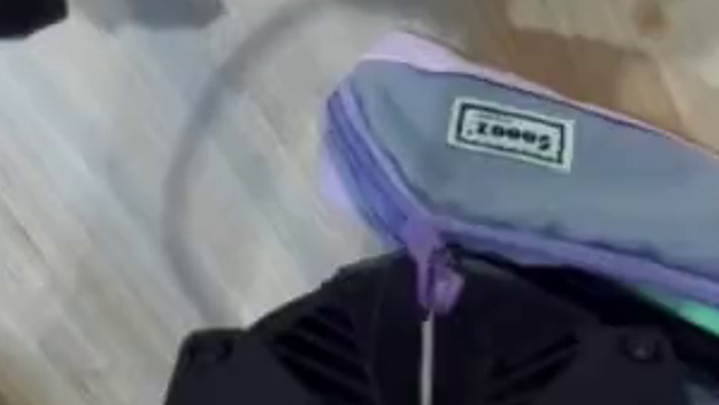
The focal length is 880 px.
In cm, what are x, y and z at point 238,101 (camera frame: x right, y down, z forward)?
(-4.6, -3.9, 34.2)

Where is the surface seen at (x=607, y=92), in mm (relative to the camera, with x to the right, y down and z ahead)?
(93, -41, 325)

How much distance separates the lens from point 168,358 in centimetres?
37.5

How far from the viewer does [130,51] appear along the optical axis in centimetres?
34.2

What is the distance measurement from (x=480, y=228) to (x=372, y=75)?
86 millimetres

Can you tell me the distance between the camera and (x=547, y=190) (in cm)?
25.2

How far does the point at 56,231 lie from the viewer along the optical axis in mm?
365

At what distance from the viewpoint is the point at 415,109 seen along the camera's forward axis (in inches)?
11.03

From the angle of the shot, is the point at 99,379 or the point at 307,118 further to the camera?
the point at 99,379

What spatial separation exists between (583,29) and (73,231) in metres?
0.217

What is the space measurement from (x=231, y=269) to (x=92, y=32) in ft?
0.347

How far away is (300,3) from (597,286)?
16.4 cm

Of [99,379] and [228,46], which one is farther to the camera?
[99,379]

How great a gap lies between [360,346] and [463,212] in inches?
2.78

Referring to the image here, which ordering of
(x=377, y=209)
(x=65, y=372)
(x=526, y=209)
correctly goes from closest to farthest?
(x=526, y=209) < (x=377, y=209) < (x=65, y=372)

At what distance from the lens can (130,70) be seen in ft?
1.128

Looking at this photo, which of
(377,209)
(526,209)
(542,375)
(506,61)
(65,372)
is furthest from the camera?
(65,372)

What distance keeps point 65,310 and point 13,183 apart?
0.185 feet

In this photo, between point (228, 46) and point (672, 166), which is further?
point (228, 46)

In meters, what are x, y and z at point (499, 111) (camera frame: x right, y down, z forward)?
(0.045, -0.029, 0.281)

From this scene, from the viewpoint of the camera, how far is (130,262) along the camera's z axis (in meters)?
0.365

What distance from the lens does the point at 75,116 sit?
0.351 metres

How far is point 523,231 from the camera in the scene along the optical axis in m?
0.224
